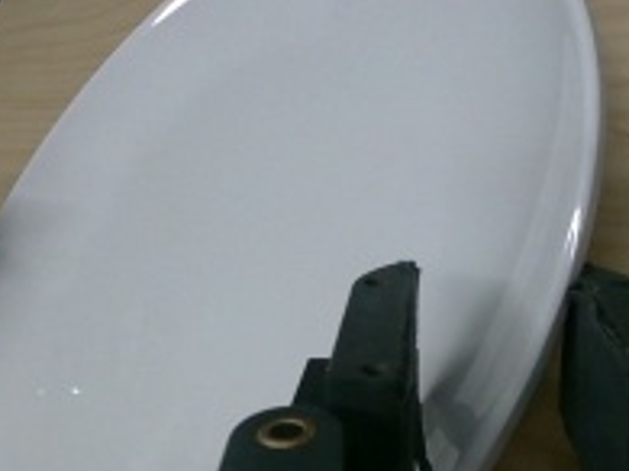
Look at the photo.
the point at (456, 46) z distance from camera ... 167 millimetres
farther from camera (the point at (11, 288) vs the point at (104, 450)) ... the point at (11, 288)
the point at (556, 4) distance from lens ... 123 millimetres
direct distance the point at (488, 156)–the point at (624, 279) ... 61 millimetres
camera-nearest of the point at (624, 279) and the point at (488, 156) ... the point at (624, 279)
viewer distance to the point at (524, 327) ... 92 millimetres
